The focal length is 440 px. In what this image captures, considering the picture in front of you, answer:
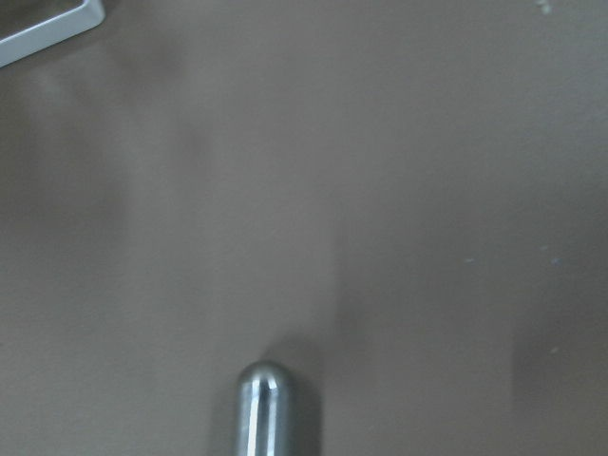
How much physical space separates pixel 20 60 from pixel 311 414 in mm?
222

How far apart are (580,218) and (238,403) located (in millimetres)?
167

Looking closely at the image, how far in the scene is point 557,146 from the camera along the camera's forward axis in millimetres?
195

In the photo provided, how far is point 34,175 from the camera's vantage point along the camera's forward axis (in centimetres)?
21.3

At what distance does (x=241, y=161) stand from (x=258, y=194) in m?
0.018

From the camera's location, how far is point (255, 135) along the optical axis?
0.207m

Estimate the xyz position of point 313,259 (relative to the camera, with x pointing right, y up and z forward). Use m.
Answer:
(0.004, -0.013, 0.197)

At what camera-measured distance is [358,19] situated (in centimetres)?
21.0

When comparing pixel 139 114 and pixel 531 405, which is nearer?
pixel 531 405

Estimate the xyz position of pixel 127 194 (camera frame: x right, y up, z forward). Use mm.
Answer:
(-83, 17, 208)

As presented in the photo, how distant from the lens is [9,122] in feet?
0.713

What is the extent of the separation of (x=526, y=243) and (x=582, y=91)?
0.074 metres

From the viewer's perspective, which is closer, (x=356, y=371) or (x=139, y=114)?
(x=356, y=371)

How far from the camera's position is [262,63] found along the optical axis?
0.693ft

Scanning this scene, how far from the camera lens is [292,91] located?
0.683ft

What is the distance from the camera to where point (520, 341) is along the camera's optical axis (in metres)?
0.186

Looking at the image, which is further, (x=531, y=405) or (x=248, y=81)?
(x=248, y=81)

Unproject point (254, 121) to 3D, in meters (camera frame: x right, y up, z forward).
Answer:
(-0.024, 0.051, 0.208)

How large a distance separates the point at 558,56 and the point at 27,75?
25.5cm

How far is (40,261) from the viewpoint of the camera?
8.13 inches

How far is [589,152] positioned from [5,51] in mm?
276
